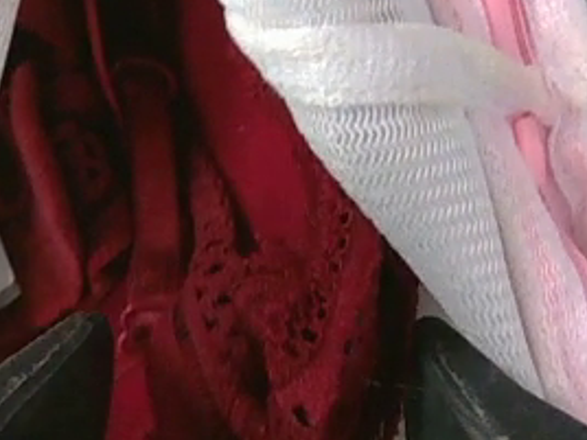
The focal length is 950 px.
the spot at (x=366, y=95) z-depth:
122 millimeters
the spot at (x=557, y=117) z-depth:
155 millimeters
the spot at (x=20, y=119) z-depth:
151 millimeters
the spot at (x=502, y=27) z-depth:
139 millimeters
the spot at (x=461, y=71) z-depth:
127 millimeters
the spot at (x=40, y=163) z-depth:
151 millimeters
